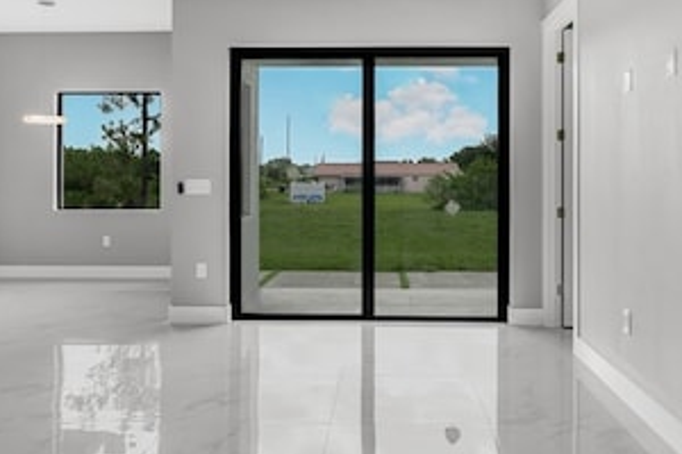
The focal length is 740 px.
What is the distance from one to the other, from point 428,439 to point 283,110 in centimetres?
329

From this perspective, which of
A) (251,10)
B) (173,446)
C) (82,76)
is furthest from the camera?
(82,76)

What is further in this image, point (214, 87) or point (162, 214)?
point (162, 214)

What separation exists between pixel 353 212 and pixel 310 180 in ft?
1.41

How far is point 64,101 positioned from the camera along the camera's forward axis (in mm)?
8455

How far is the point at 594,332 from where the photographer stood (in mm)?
4344

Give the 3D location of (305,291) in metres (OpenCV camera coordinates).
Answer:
(-0.28, 0.52, 6.10)

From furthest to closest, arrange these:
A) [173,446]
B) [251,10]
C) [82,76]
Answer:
[82,76], [251,10], [173,446]

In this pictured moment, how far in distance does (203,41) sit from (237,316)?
7.06ft

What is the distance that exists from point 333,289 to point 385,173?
1045mm

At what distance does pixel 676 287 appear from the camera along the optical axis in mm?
3126

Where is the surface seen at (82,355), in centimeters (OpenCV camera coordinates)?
(-165, 81, 491)

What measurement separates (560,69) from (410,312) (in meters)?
2.22

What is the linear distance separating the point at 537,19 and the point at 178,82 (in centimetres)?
280

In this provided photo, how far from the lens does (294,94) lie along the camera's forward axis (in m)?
5.84

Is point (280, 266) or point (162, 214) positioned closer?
point (280, 266)

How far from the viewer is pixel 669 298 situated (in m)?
3.21

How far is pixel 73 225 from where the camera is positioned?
842 cm

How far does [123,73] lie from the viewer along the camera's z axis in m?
8.32

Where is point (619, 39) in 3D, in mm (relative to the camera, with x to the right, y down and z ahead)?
(1474, -994, 3786)

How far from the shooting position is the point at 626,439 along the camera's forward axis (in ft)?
10.7

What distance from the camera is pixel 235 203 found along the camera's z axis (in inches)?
227

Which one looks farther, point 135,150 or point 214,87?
point 135,150
